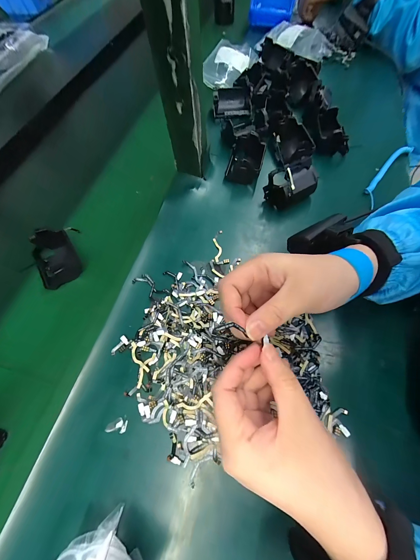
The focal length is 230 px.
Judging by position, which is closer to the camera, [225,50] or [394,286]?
[394,286]

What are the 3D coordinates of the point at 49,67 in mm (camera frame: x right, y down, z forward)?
(-477, -632, 681)

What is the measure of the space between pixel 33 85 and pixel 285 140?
2.644 feet

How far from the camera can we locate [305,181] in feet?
1.05

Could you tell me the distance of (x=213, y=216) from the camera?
33.8 centimetres

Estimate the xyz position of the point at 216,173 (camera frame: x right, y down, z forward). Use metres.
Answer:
(0.010, -0.174, 0.373)

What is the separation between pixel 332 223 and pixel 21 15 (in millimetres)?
1198

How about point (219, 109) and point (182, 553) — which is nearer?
point (182, 553)

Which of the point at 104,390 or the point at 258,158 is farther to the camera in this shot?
the point at 258,158

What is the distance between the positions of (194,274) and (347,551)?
0.25 meters

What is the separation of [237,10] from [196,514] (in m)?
1.13

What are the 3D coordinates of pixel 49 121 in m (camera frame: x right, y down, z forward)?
(-0.494, -0.485, 0.702)

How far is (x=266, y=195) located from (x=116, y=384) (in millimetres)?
315

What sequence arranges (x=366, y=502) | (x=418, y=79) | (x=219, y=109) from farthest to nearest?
(x=418, y=79)
(x=219, y=109)
(x=366, y=502)

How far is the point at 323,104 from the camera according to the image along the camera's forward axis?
390mm

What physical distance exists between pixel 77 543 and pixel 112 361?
0.434 ft

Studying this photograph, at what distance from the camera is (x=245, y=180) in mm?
357

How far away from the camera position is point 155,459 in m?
0.22

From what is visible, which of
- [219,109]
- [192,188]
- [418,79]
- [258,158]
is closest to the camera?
[192,188]

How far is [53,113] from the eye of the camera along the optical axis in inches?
27.30

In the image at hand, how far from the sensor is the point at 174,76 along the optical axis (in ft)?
0.81

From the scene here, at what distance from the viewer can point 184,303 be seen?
0.28 metres

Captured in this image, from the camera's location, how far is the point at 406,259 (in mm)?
212
